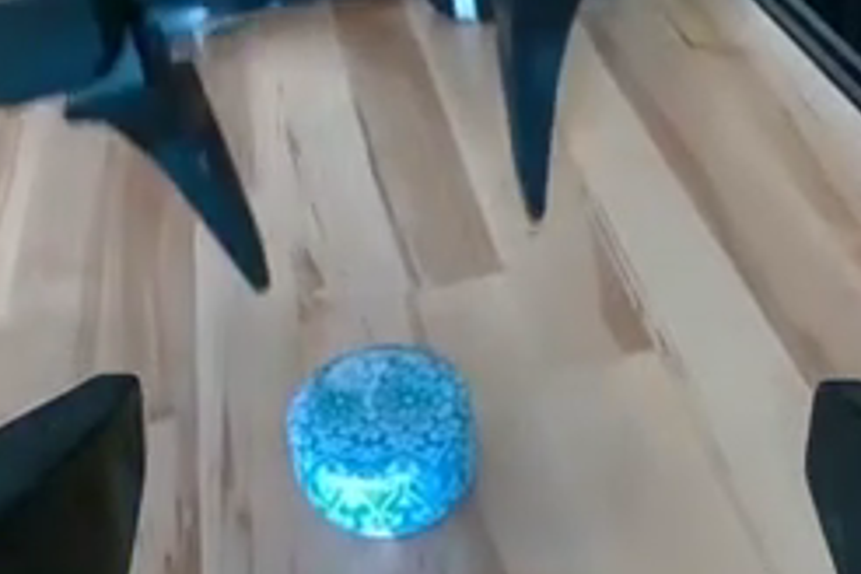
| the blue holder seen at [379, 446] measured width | 6.1 cm |
